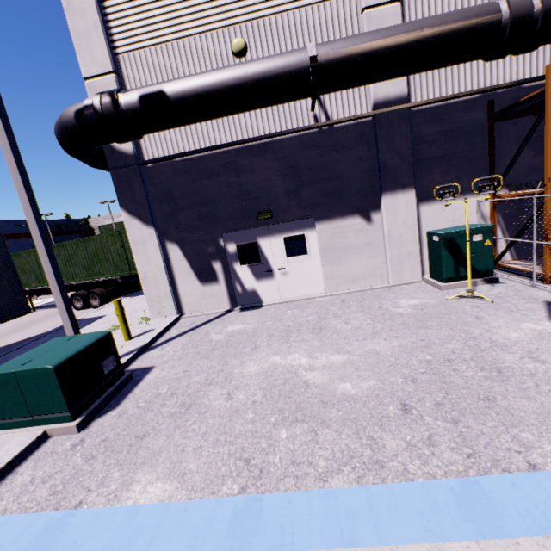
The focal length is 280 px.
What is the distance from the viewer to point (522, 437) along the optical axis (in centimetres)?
290

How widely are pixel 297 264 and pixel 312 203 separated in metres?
1.98

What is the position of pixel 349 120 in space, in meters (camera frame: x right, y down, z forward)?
(2.11, -4.40, 7.80)

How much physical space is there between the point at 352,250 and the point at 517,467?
21.7ft

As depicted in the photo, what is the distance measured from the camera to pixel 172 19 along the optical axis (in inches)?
304

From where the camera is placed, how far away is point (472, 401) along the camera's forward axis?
11.5ft

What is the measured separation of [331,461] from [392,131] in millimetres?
8160

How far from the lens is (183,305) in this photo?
9.47m

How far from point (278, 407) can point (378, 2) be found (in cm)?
991

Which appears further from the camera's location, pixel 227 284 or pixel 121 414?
pixel 227 284

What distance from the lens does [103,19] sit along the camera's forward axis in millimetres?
7773

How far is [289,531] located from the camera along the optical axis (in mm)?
2381

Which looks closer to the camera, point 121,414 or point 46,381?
point 46,381

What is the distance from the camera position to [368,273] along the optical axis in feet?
29.0

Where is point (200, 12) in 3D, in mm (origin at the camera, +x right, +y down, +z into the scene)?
(-2089, -7294, 7641)

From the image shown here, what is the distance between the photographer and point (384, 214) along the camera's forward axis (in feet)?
27.0

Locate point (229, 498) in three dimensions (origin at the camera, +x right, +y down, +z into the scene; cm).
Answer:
(-46, 224, 278)

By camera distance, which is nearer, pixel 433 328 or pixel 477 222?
pixel 433 328

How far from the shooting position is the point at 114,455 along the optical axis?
3688mm

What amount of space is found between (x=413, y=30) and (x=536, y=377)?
722 cm

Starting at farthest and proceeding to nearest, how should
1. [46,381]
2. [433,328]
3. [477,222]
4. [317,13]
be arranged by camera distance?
[477,222]
[317,13]
[433,328]
[46,381]

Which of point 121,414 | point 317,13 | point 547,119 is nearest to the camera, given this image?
point 121,414

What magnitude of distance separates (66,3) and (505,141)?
42.2 ft
